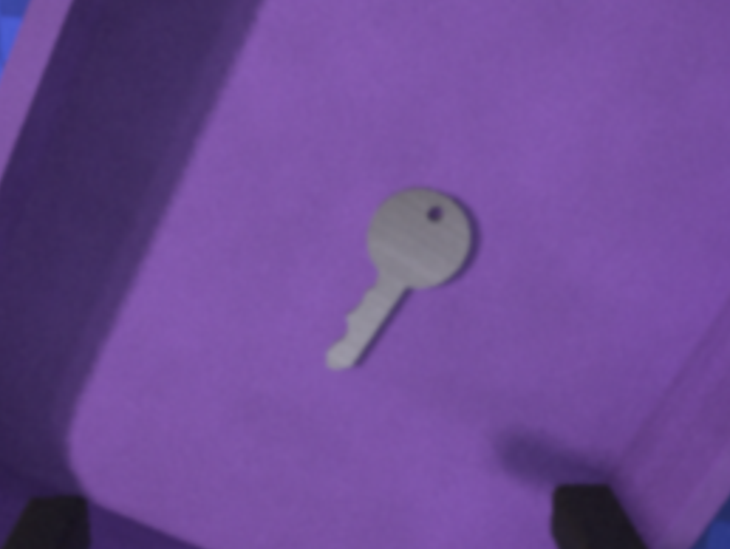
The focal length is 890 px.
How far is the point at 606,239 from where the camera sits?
0.714 ft

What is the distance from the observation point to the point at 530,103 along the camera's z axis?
206 mm

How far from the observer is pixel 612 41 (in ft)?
0.665

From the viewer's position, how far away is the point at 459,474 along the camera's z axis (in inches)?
9.32

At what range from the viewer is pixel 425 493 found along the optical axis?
9.37 inches

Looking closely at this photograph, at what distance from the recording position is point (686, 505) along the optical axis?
0.203m

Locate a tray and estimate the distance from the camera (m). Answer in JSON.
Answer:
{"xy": [335, 63], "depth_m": 0.201}

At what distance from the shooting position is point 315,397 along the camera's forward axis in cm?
22.8

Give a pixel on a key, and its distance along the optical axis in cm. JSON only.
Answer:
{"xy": [403, 261], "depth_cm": 21.3}

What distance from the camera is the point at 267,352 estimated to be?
0.223 metres
